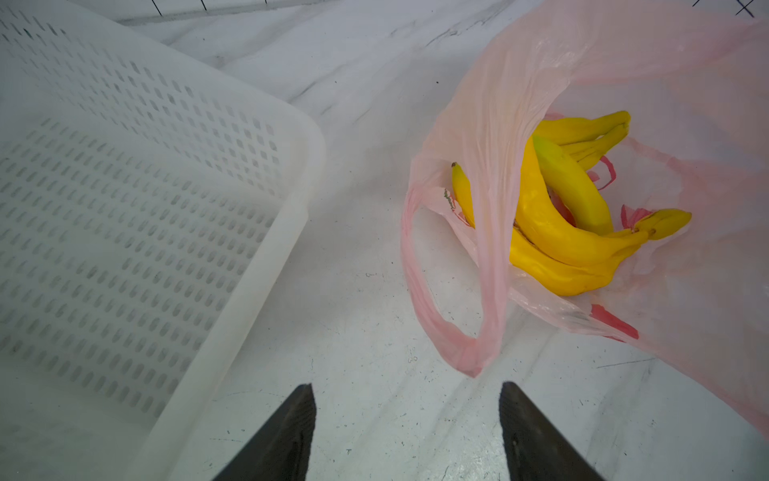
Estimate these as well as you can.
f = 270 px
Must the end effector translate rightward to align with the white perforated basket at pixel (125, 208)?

no

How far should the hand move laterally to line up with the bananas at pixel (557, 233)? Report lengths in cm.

14.8 centimetres right, more or less.

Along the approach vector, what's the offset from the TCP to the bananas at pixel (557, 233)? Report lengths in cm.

Estimated 16.2 centimetres.

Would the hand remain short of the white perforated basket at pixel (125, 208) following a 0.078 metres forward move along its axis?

yes

